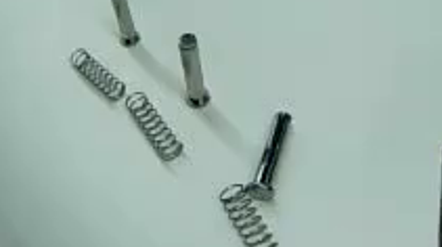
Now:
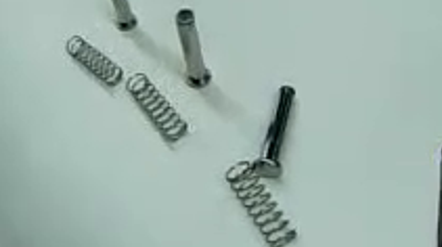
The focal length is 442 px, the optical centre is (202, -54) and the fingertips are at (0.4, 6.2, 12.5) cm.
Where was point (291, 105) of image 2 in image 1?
[287, 131]
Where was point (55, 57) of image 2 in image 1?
[59, 68]
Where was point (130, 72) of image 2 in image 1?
[131, 89]
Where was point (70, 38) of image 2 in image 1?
[74, 51]
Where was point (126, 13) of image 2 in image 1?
[130, 30]
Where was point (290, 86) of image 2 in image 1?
[286, 113]
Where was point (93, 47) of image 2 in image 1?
[97, 61]
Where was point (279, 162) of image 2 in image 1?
[272, 186]
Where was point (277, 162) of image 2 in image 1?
[270, 186]
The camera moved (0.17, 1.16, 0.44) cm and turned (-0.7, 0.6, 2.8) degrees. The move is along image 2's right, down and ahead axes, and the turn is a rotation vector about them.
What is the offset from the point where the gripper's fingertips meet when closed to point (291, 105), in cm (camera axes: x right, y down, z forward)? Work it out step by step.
Same point in image 1: (287, 131)
Lens distortion: too large to triangulate
Depth by eye ≈ 25.5 cm
Right of the camera ≈ 5.5 cm
Down from the camera ≈ 9.8 cm
Offset = (right, down, depth) - fingertips = (5.5, 9.8, 25.5) - (0.4, 6.2, 12.5) = (5.1, 3.6, 13.0) cm
Between the fingers? no
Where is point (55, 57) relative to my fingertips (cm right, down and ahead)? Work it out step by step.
Same point in image 1: (59, 68)
Lens distortion: too large to triangulate
Depth by eye ≈ 32.0 cm
Right of the camera ≈ -11.3 cm
Down from the camera ≈ 8.6 cm
Offset = (right, down, depth) - fingertips = (-11.3, 8.6, 32.0) - (0.4, 6.2, 12.5) = (-11.7, 2.4, 19.5) cm
Between the fingers? no
